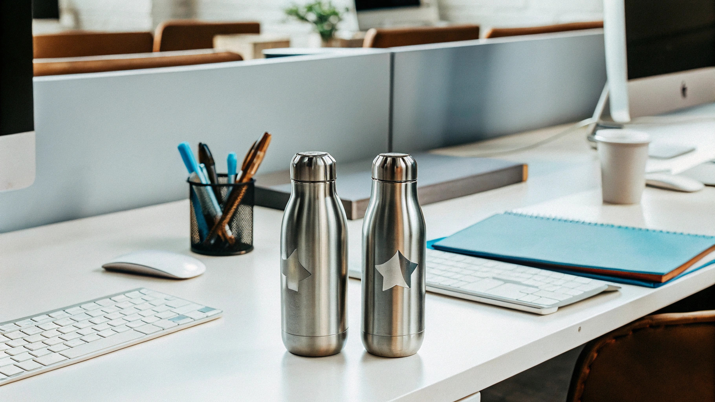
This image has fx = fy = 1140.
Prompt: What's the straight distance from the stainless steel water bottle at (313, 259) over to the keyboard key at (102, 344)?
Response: 22.3 centimetres

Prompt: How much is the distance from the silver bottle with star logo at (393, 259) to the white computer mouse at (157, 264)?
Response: 36.7 centimetres

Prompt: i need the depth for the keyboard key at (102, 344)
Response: 107.4 centimetres

